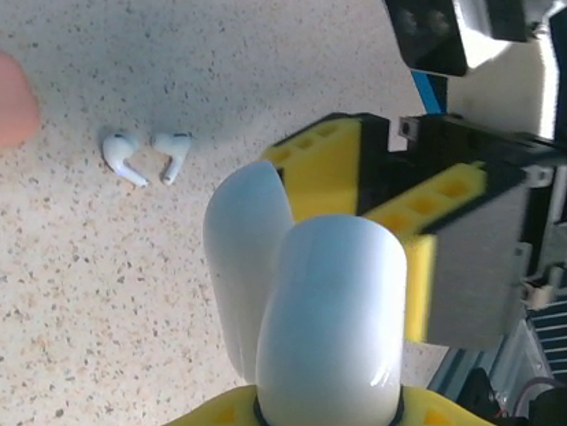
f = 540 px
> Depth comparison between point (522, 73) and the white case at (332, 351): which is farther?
point (522, 73)
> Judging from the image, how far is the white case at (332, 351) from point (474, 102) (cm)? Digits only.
17.0
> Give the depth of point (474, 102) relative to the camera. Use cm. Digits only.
20.8
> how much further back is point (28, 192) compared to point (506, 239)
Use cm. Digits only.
11.0
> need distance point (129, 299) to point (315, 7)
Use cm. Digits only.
35.4
